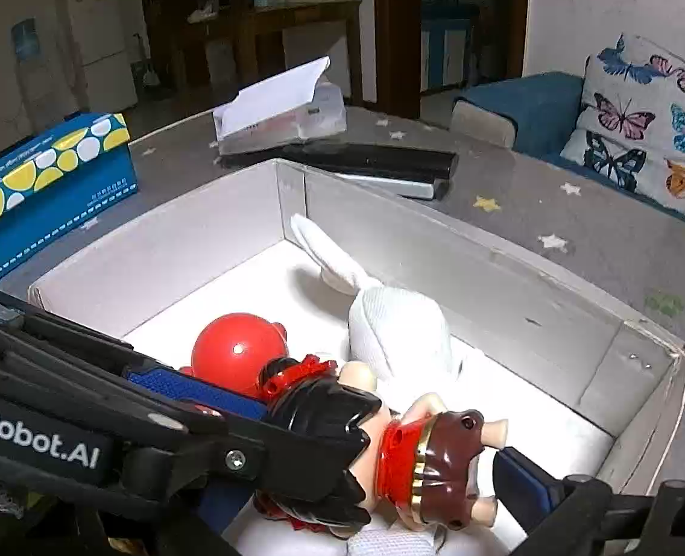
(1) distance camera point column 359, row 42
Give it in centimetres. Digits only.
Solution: 233
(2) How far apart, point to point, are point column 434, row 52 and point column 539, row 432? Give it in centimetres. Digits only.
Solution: 322
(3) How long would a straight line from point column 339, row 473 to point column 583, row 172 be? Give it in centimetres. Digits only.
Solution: 133
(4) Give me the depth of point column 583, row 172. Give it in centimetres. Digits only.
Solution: 118
